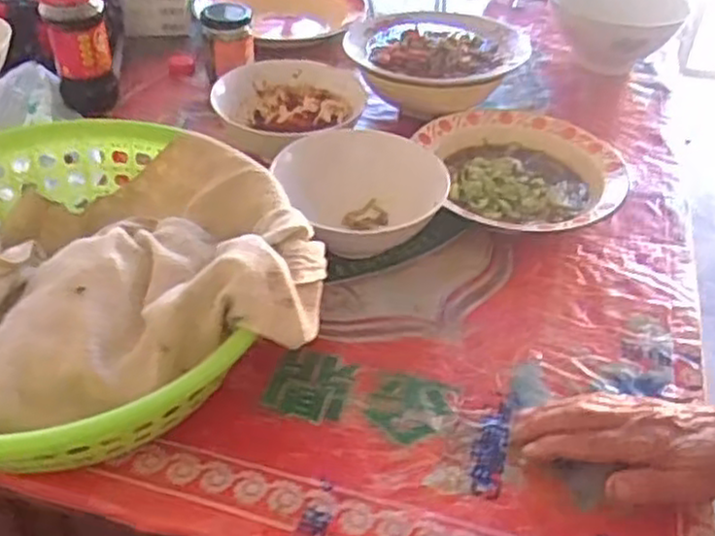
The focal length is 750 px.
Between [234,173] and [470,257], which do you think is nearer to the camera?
[234,173]

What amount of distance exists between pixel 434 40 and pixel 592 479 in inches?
20.68

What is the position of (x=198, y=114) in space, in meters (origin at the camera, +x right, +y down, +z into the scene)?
(-0.182, -0.177, 0.858)

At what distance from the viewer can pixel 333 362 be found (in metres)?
0.571

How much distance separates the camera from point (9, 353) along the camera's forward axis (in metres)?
0.453

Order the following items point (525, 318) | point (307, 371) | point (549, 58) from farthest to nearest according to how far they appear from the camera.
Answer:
point (549, 58)
point (525, 318)
point (307, 371)

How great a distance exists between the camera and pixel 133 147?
0.626 metres

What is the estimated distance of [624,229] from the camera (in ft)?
2.337

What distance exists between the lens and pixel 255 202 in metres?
0.557

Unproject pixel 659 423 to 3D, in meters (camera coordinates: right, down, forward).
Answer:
(0.196, 0.101, 0.487)

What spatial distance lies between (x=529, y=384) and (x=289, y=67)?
443 mm

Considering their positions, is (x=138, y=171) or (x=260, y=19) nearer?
(x=138, y=171)

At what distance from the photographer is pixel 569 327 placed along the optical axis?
0.610 metres

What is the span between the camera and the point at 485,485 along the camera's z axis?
49.8 cm

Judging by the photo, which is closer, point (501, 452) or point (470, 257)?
point (501, 452)

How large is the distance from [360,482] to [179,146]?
311 mm

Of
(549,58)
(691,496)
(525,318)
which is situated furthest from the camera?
(549,58)

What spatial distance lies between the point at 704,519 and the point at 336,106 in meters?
0.523

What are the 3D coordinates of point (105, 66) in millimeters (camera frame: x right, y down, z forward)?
(-274, -219, 812)

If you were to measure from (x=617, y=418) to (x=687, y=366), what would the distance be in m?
0.129

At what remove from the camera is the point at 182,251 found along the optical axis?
1.727 feet

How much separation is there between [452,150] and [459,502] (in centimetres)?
39.2

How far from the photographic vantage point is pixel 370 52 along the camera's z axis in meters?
0.814
